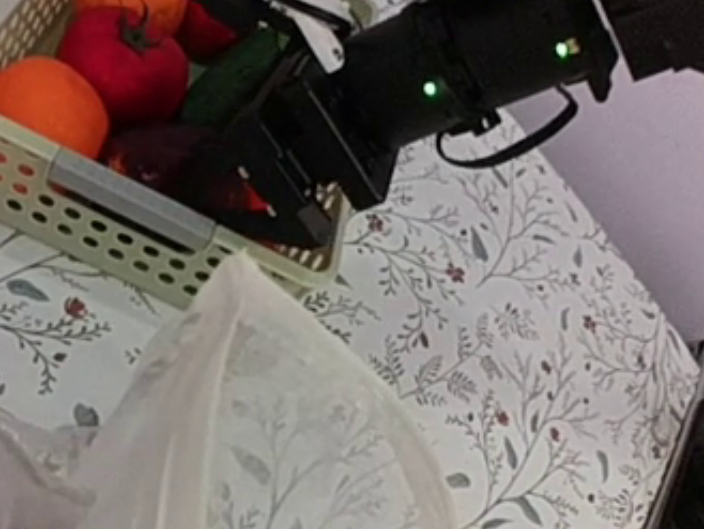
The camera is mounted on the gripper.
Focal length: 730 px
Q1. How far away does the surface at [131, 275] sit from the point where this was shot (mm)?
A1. Roughly 374 mm.

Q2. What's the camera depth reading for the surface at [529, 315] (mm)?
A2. Roughly 582 mm.

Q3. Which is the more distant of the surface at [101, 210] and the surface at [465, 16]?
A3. The surface at [101, 210].

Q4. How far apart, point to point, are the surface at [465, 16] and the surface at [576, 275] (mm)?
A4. Roughly 425 mm.

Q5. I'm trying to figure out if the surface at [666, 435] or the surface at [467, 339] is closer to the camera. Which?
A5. The surface at [467, 339].

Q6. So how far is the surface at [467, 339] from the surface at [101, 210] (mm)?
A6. Roughly 287 mm.

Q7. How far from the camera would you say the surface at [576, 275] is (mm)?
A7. Roughly 661 mm.

